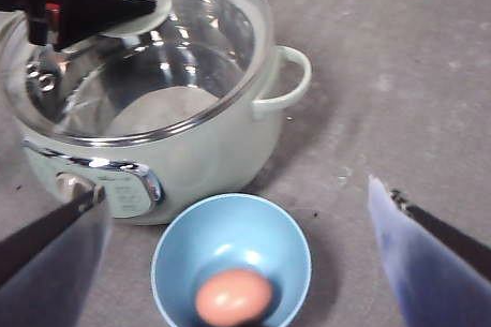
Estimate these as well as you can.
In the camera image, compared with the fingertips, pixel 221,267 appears lower.
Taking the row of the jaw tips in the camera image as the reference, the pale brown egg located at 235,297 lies below it.
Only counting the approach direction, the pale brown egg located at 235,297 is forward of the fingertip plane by 17.2 cm.
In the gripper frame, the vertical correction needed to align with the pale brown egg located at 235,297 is 19.4 cm down.
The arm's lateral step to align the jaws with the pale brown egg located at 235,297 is 0.6 cm left.
